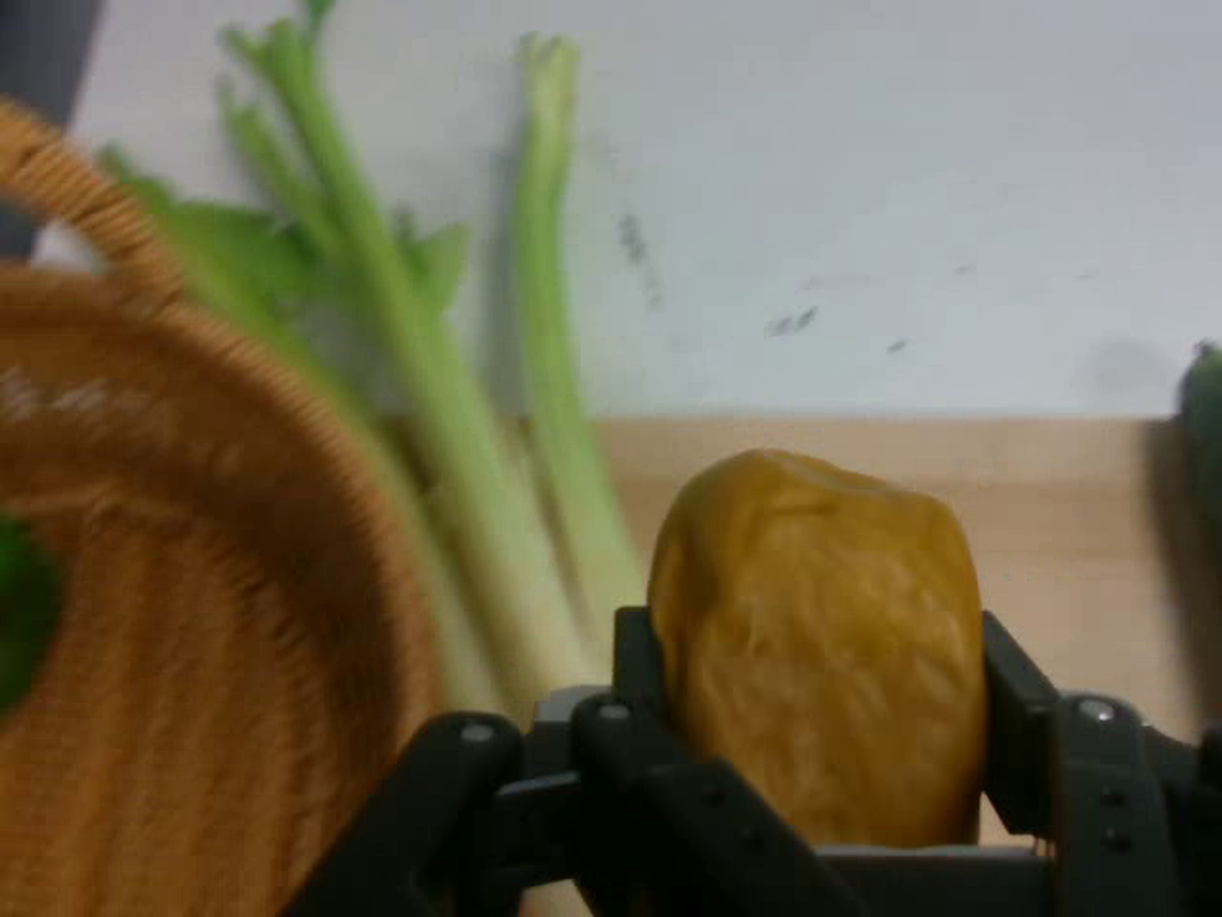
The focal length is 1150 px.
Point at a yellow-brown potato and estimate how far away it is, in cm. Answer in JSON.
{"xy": [820, 640], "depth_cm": 14.8}
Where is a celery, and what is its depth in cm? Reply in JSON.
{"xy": [459, 459], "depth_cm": 31.3}
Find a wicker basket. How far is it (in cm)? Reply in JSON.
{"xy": [209, 629], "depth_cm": 33.1}
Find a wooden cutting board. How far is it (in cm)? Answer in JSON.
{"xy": [1070, 499], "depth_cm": 33.1}
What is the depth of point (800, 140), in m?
0.403
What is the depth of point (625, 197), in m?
0.400
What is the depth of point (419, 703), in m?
0.259
